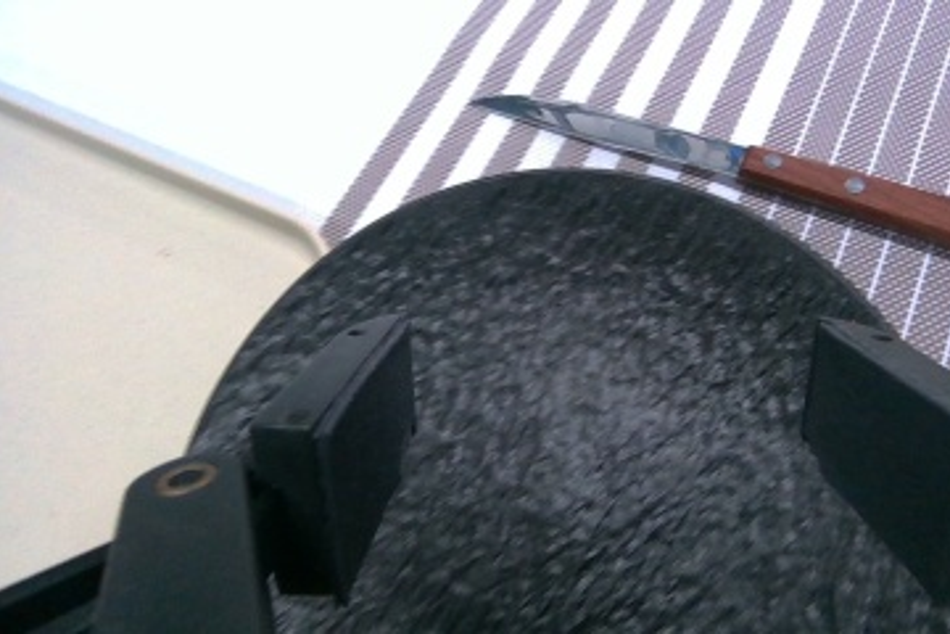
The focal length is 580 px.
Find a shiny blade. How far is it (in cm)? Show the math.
Pixel: (621, 133)
Opposite edges: (485, 97), (741, 164)
Apparent size = sqrt((741 - 485)^2 + (164 - 97)^2) = 265 px
True size: about 10.3 cm
Distance from the camera = focal length * true size / apparent size = 580 * 10.3 / 265 = 22.5 cm
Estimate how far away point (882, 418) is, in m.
0.079
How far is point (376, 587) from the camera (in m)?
0.153
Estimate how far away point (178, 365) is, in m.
0.197
